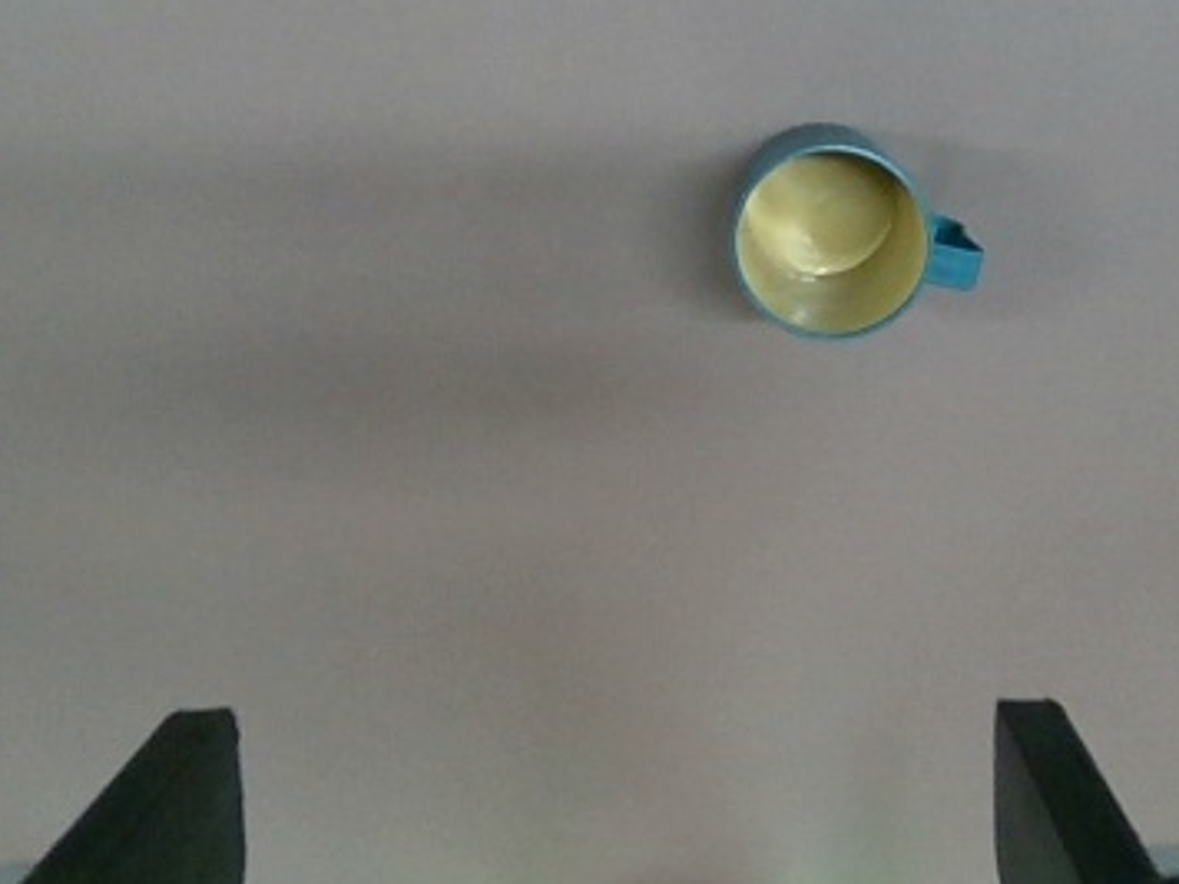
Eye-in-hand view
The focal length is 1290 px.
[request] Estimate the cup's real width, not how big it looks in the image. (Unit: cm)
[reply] I'd estimate 9.7 cm.
